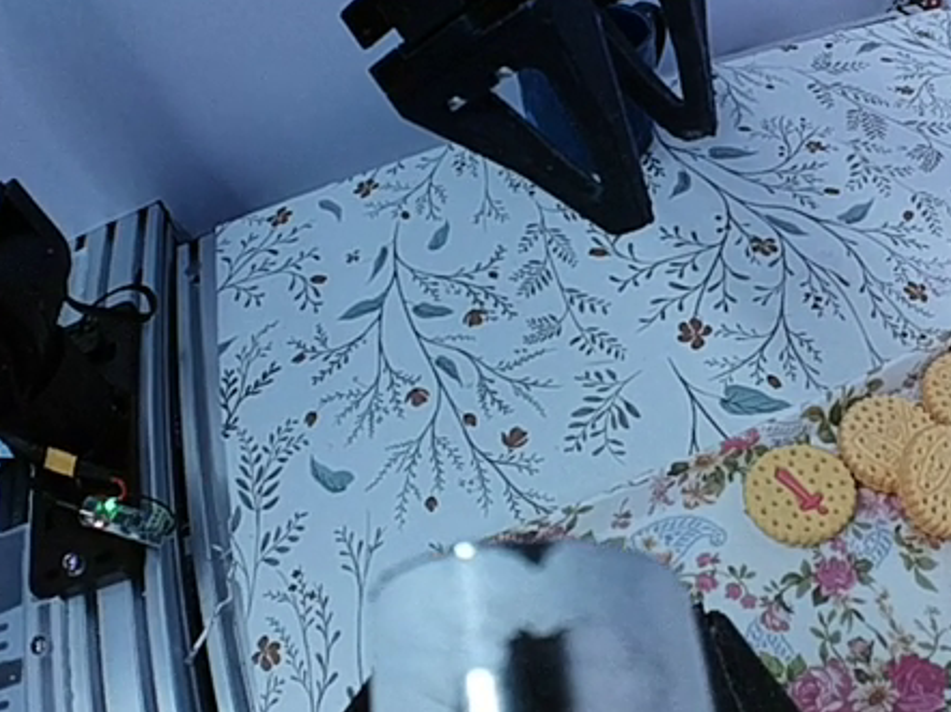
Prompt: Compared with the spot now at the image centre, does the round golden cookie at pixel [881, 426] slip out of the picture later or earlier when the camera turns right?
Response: later

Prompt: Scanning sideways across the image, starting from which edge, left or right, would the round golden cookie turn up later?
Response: left

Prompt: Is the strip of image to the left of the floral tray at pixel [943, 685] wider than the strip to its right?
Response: yes

